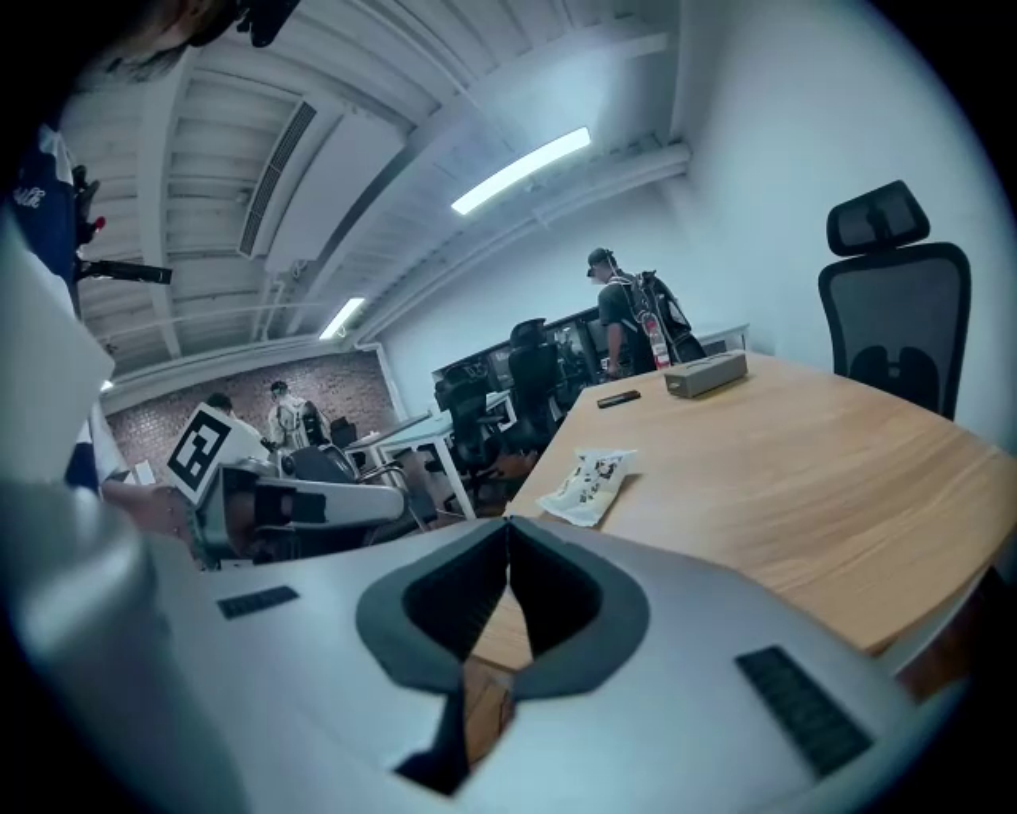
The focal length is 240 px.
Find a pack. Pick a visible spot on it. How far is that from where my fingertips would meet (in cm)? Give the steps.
Where the fingertips would meet: pixel (494, 516), depth ≈ 10.7 cm
Pack: pixel (588, 485), depth ≈ 34.4 cm
Ahead = object depth - fingertip depth = 34.4 - 10.7 = 23.7 cm
Right of the fingertips ≈ 12.8 cm
Down from the fingertips ≈ 7.1 cm
Straight-line distance = sqrt(ahead^2 + right^2 + down^2) = sqrt(23.7^2 + 12.8^2 + 7.1^2) = 27.9 cm
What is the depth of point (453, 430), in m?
1.75
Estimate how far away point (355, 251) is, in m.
2.40
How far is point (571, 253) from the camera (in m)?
2.72
